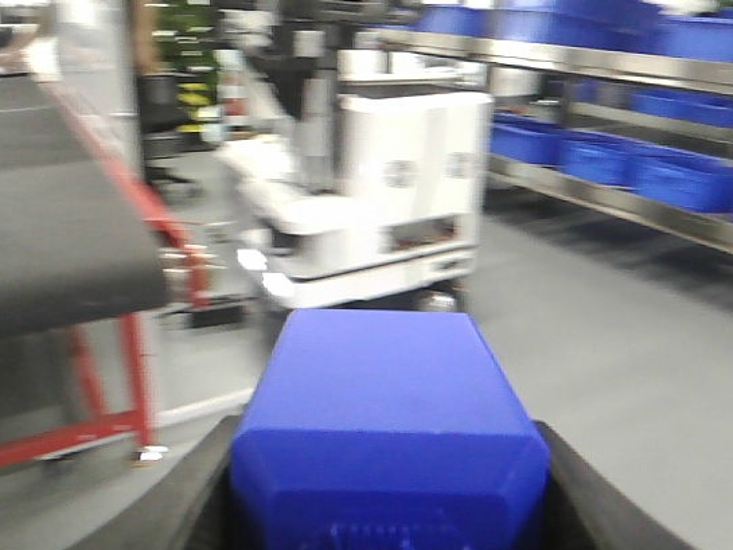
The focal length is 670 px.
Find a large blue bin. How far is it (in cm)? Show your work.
Position in the image: (390, 447)
Edge pixels: (230, 479), (546, 470)
Size in pixels = √((546 - 230)² + (479 - 470)²) = 316 px
True size ≈ 4.7 cm
Depth = focal length × true size / size in pixels = 670 × 4.7 / 316 = 10.0 cm
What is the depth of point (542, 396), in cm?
207.1
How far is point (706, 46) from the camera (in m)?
2.43
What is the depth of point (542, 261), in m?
3.16
